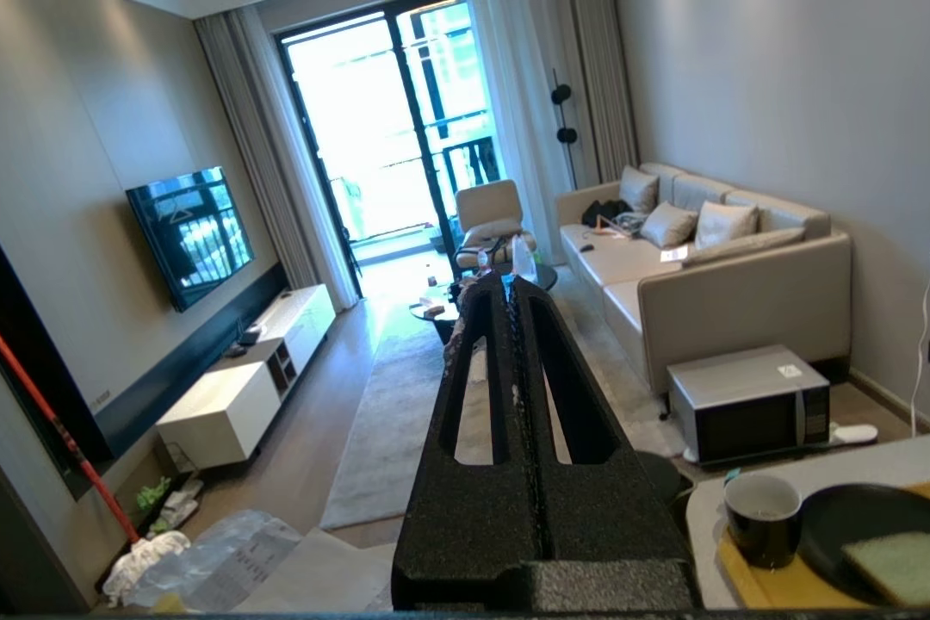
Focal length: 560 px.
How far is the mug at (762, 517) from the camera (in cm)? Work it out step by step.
Real size ≈ 11.9 cm
Opposite edges: (762, 474), (762, 567)
Apparent size = 567 - 474 = 93 px
Depth = focal length × real size / apparent size = 560 × 11.9 / 93 = 71.7 cm
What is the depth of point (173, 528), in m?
2.677
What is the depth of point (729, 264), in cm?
220.0
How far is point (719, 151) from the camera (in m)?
3.102
